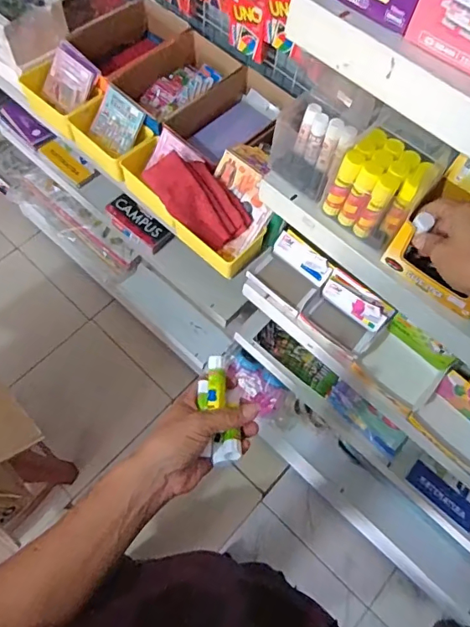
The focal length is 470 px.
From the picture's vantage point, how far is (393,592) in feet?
4.38

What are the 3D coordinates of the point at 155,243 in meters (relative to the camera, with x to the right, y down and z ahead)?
(-0.203, -0.179, 1.204)

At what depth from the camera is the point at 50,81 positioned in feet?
3.29

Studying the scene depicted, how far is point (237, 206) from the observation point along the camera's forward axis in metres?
0.87

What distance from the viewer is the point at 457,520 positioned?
974 mm

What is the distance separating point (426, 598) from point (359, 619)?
194mm

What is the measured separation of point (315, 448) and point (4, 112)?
1271 mm

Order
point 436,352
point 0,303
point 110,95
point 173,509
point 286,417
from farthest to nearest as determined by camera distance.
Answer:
point 0,303
point 173,509
point 286,417
point 110,95
point 436,352

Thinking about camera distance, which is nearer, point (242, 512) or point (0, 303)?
point (242, 512)

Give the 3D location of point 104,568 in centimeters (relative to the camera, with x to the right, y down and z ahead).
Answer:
(-12.2, 23.7, 44.5)

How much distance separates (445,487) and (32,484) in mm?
1008

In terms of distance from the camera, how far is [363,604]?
4.359 ft

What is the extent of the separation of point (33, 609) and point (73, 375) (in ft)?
3.86

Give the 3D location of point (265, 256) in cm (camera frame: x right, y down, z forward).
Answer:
(5.9, -11.3, 93.0)

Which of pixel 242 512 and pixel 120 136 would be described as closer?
pixel 120 136

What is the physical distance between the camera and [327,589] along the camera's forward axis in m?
1.33

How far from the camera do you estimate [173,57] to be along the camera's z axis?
1057 millimetres

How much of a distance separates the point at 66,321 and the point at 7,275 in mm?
396

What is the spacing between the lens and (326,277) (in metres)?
0.88

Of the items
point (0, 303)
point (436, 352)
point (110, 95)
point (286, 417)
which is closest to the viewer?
point (436, 352)

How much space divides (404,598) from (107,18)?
5.459ft

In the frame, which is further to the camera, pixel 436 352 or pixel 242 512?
pixel 242 512

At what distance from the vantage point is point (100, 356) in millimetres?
1542
